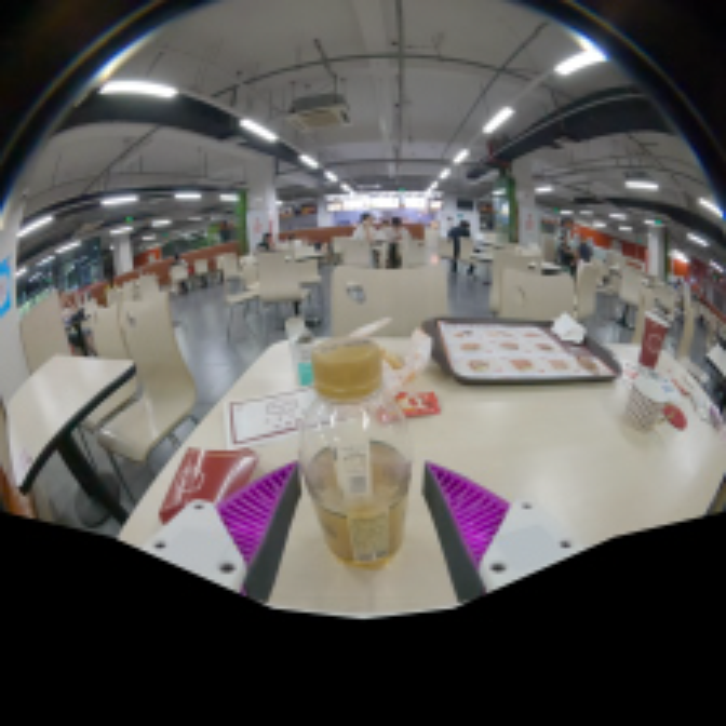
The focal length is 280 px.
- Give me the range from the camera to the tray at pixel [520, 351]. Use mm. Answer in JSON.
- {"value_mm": 504}
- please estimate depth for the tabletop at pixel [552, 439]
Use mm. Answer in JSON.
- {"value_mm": 292}
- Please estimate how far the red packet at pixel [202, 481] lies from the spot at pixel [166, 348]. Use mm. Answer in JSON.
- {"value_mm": 863}
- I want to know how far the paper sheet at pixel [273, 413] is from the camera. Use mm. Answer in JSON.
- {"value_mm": 379}
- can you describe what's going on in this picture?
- a gripper with purple ribbed fingers is positioned around a plastic bottle of yellowish liquid. around it are the leftovers of a meal, including a tray, cups and some red packets. rows of pale chairs and a few people fill the large room behind.
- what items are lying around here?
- bottle, tray, cups, red packets, papers, crumpled napkin
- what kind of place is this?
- a fast food style dining area
